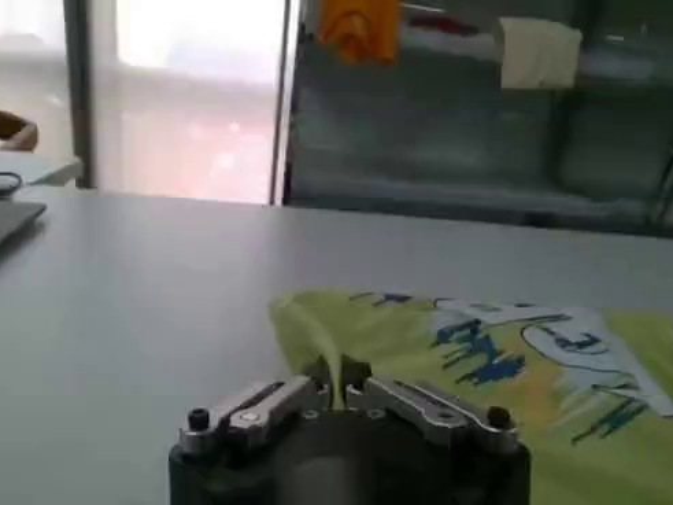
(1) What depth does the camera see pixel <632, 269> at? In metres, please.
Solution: ~0.537 metres
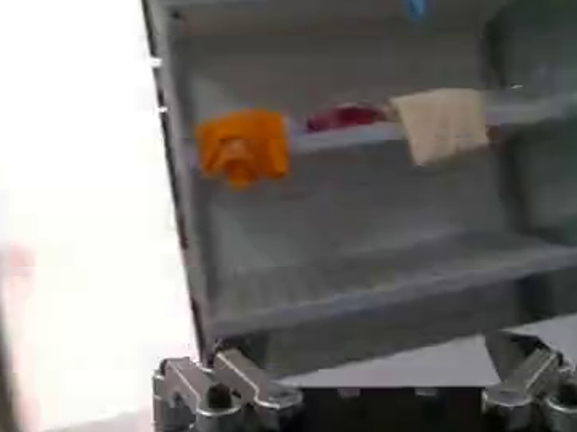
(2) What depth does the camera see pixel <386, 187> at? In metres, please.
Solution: ~1.529 metres
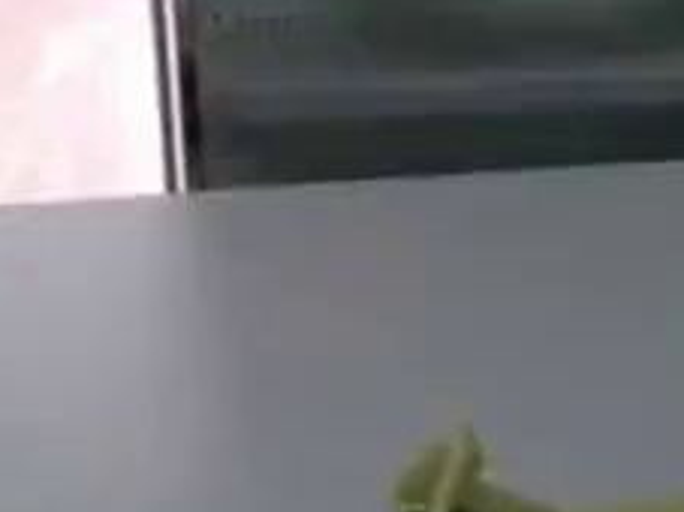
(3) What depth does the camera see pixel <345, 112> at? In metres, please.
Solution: ~1.110 metres
